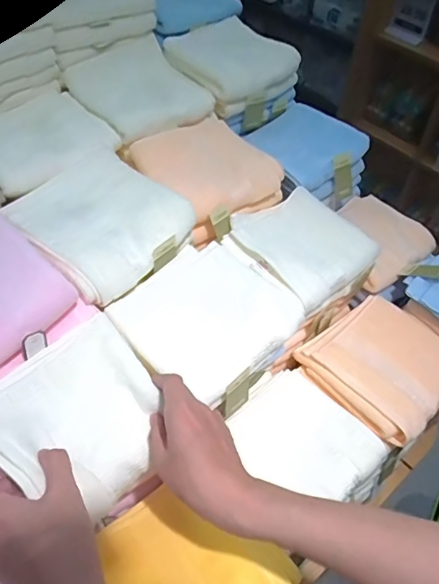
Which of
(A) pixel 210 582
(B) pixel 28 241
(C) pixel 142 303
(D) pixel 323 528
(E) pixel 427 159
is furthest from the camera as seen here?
(E) pixel 427 159

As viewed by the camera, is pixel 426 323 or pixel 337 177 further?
pixel 337 177

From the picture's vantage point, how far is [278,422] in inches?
25.10

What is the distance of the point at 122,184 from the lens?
64.7 centimetres

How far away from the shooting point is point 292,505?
40.5cm

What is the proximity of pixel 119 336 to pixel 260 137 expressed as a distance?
1.729 feet

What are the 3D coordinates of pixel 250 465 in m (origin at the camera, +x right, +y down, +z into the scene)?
(0.040, 0.226, 0.617)

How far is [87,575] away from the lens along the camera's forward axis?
38.0cm

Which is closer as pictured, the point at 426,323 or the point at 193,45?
the point at 426,323

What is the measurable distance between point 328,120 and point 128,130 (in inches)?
14.51

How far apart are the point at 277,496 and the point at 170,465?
0.330ft

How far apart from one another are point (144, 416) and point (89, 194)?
30.8 centimetres

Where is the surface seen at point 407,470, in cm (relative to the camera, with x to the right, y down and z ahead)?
(37.9, 36.0, 95.9)

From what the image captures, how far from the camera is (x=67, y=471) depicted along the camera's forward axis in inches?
17.14

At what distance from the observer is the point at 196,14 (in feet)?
2.90

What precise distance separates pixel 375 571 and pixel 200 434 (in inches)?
7.01

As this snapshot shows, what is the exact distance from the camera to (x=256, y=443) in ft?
2.07

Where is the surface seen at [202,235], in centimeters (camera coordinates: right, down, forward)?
(-2.6, -8.4, 70.9)

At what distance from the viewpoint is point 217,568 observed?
500 mm

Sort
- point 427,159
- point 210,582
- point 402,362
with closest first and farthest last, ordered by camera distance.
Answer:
point 210,582 → point 402,362 → point 427,159

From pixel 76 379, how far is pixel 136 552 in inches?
7.70

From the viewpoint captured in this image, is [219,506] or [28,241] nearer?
[219,506]

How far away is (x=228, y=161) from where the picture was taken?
0.72 m
